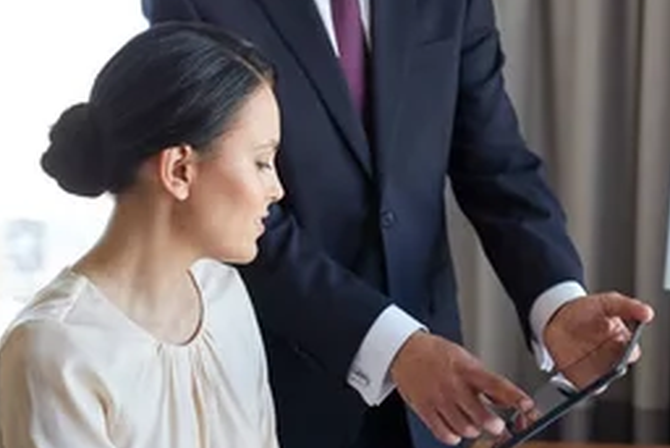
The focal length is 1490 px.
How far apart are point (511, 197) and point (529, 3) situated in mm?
1074

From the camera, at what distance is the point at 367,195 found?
194 centimetres

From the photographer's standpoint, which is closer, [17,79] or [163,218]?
[163,218]

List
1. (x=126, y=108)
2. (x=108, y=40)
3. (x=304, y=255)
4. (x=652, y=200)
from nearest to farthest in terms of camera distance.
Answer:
(x=126, y=108) → (x=304, y=255) → (x=652, y=200) → (x=108, y=40)

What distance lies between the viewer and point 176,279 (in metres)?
1.51

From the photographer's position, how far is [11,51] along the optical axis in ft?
12.2

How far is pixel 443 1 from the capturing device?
2062 mm

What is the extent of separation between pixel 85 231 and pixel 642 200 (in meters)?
1.42

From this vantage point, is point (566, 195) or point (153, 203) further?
point (566, 195)

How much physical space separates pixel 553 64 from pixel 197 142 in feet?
5.60

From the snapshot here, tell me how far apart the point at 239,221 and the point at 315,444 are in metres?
0.52

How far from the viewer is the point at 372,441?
1967 millimetres

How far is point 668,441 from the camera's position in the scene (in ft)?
9.65

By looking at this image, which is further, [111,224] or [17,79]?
[17,79]

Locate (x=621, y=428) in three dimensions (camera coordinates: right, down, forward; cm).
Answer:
(58, 41, 301)

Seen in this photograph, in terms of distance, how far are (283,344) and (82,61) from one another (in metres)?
1.94

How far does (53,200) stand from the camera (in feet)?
12.2

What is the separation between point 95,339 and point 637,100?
6.02 ft

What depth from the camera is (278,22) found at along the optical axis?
1941mm

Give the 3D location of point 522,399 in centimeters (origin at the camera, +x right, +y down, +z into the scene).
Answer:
(19, 18, 155)

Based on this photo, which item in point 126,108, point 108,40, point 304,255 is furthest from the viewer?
point 108,40

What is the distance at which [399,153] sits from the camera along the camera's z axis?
195 cm

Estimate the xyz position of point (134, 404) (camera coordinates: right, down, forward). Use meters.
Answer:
(-0.19, 0.17, 1.40)
